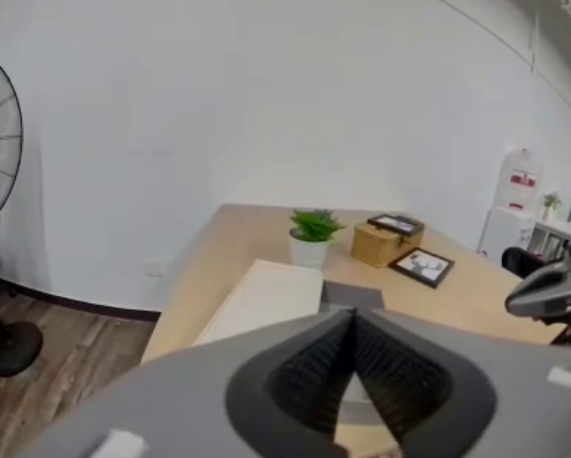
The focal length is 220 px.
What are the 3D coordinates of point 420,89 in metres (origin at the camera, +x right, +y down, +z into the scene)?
(0.719, -0.790, 0.931)

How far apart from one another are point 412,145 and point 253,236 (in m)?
0.995

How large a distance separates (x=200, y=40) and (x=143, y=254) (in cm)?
107.0

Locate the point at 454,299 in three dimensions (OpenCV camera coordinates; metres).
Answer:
(0.405, 0.191, 0.438)

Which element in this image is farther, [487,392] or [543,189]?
[543,189]

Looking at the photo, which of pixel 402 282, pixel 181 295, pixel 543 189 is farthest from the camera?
pixel 543 189

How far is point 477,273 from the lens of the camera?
0.536m

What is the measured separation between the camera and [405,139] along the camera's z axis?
1034 millimetres

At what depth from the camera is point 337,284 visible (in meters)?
0.432

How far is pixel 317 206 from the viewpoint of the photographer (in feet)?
3.721

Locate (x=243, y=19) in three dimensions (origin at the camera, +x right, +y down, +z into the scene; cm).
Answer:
(-25.3, -93.4, 78.4)

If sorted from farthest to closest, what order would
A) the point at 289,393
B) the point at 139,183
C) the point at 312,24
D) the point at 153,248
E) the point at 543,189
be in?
the point at 543,189 → the point at 153,248 → the point at 139,183 → the point at 312,24 → the point at 289,393

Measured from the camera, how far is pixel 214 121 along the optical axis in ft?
3.126

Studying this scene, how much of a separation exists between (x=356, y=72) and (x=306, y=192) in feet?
2.176

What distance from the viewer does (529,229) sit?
3.436 feet

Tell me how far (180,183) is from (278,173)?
0.473 metres

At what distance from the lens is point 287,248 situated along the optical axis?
27.54 inches

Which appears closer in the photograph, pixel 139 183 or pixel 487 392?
pixel 487 392

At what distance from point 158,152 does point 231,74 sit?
488mm

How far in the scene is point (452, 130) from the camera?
1.029 m

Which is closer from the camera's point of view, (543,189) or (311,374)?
(311,374)

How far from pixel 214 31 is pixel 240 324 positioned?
3.794ft

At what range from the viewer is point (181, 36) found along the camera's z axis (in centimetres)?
79.4
